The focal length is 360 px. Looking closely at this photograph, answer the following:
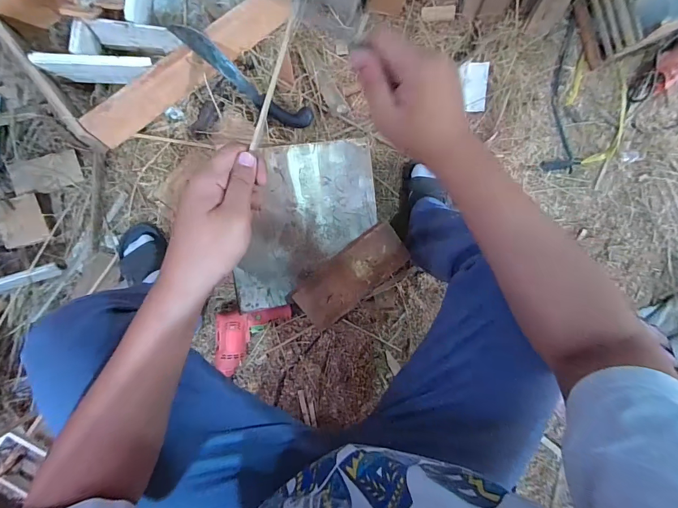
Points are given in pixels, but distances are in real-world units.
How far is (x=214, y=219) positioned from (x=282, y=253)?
0.43 m

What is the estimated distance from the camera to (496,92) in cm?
95.2

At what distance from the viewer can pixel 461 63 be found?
0.95 m

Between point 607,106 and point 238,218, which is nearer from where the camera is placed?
point 238,218

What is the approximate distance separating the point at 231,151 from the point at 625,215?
1069 millimetres

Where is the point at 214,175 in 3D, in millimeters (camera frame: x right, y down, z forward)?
(-105, -66, 304)

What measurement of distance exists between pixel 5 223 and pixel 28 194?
8.5 centimetres

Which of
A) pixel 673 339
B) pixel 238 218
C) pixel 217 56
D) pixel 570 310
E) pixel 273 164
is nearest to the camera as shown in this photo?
pixel 238 218

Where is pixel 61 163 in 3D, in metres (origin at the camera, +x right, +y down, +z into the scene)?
(-0.692, -0.227, 0.901)

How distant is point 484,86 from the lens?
951 millimetres

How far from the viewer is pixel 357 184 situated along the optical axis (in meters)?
0.74

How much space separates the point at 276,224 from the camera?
0.71 m

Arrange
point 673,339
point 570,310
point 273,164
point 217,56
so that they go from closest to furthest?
point 570,310
point 273,164
point 217,56
point 673,339

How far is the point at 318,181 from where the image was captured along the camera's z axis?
2.377 ft

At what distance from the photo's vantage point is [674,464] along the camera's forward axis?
217mm

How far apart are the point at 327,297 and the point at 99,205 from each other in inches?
24.81

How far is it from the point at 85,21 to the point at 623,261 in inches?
56.26

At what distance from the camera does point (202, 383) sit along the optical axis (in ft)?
1.53

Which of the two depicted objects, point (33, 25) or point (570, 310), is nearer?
point (570, 310)

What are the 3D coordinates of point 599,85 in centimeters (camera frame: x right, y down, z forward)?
(71.1, -46.1, 98.6)

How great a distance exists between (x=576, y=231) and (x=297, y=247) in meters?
0.76

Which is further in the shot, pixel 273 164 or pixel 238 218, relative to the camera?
pixel 273 164

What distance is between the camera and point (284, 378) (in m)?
0.90
